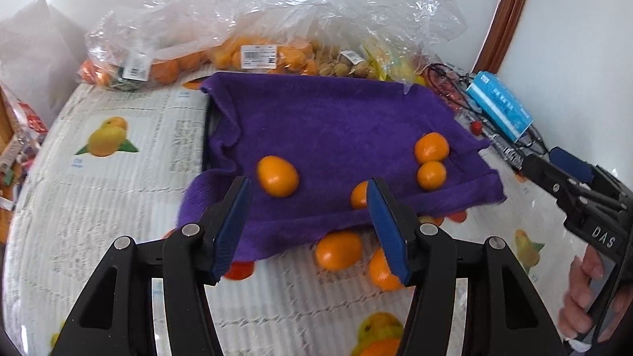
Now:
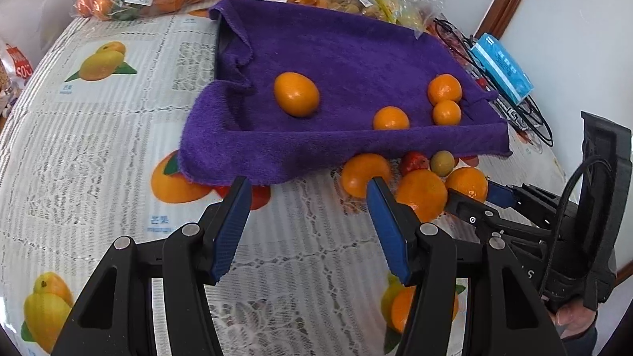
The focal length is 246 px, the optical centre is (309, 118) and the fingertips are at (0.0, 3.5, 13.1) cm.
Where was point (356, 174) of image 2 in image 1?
[330, 250]
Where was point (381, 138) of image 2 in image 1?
[353, 219]
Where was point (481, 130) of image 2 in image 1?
[467, 186]
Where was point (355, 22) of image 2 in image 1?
[341, 85]
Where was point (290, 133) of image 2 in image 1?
[265, 222]
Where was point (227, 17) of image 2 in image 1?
[215, 97]
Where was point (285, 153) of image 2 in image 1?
[262, 239]
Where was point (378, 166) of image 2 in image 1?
[349, 243]
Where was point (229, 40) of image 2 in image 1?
[220, 118]
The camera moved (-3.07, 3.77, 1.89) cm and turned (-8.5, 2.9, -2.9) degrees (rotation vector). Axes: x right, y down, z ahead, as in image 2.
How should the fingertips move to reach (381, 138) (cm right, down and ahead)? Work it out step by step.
Same point in image 1: (353, 219)
Lens distortion: small
Corrected for the turn = (353, 219) rotated by (8.5, -2.9, 2.9) degrees = (334, 180)
Disparity in x = 334 - 381 = -47 px
Pixels from centre = 334 - 309 = 25 px
Depth = (focal length * move right - pixels from centre * move ahead) / disparity = (246 * (-3.07) - 25 * 1.89) / (-47) = (-755.22 - 47.25) / (-47) = -802.47 / (-47) = 17.1 cm
Right of the camera ~ 5.2 cm
Down from the camera ~ 1.5 cm
Offset = (right, down, depth) - fingertips = (5.2, 1.5, 17.1) - (0.0, 3.5, 13.1) = (5.2, -2.0, 4.0) cm
Would closing now pinch that exact spot? no
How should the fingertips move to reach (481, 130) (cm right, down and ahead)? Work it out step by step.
Same point in image 1: (467, 186)
Lens distortion: too large to triangulate
Estimated depth ~ 21.9 cm
Right of the camera ~ 18.6 cm
Down from the camera ~ 1.3 cm
Offset = (right, down, depth) - fingertips = (18.6, 1.3, 21.9) - (0.0, 3.5, 13.1) = (18.6, -2.2, 8.8) cm
Would closing now pinch that exact spot? no
